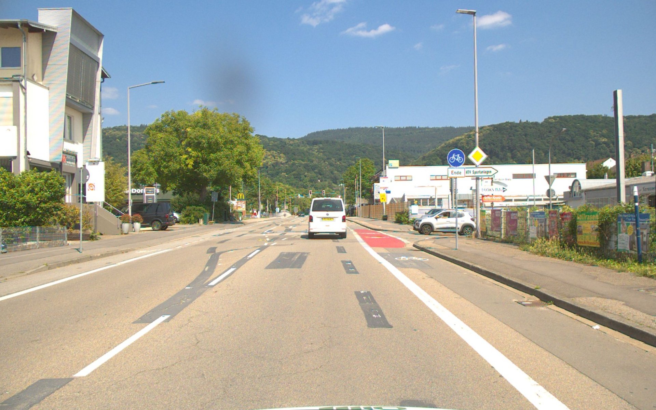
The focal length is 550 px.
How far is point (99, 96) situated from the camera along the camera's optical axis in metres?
37.8

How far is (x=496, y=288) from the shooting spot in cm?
1092

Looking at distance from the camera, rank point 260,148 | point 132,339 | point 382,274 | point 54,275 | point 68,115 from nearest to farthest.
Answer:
point 132,339 < point 382,274 < point 54,275 < point 68,115 < point 260,148

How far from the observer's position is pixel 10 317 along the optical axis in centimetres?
862

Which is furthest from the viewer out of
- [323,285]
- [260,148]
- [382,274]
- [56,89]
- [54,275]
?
[260,148]

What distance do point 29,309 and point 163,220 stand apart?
102 ft

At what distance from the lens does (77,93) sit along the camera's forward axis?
34806 millimetres

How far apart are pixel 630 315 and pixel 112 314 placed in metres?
7.47

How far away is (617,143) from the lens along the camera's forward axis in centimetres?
2472

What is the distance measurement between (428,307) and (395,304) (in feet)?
1.78

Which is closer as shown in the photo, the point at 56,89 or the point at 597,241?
the point at 597,241

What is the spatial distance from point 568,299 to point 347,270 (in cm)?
593

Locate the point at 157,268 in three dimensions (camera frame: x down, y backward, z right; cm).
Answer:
(176, -1521, -485)

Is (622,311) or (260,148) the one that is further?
(260,148)

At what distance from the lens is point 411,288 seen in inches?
419

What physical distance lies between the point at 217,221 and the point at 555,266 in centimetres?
5021

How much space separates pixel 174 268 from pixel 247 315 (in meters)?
7.78

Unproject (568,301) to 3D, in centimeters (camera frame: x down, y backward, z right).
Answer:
(149, -863, 369)

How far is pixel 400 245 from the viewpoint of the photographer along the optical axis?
23.7m

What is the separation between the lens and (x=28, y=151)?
99.5 feet

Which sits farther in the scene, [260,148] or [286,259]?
[260,148]

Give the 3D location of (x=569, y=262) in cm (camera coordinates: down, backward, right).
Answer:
(139, -1317, 564)

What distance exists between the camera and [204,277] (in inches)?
496
